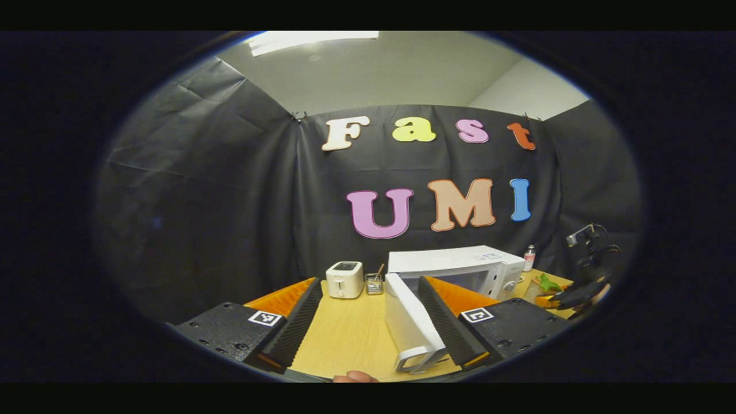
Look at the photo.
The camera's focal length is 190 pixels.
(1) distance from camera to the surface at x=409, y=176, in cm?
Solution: 81.6 cm.
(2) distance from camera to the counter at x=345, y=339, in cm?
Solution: 42.4 cm.
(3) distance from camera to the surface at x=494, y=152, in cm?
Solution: 76.6 cm.
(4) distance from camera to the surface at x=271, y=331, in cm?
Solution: 5.8 cm.
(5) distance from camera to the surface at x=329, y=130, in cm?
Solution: 82.4 cm.
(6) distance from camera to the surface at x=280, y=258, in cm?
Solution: 77.4 cm.
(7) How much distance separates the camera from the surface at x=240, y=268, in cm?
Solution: 55.2 cm.
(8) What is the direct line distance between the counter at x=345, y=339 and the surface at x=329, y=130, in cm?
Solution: 99.3 cm.
